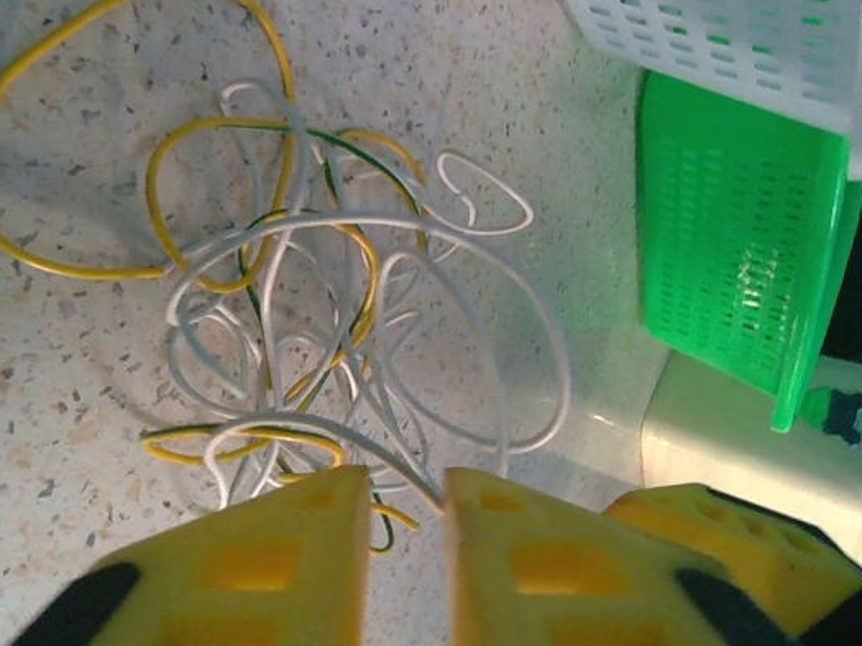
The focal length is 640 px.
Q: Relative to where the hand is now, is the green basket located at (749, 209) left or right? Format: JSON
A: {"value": "right"}
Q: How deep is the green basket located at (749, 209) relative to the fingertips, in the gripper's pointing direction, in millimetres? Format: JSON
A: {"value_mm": 215}
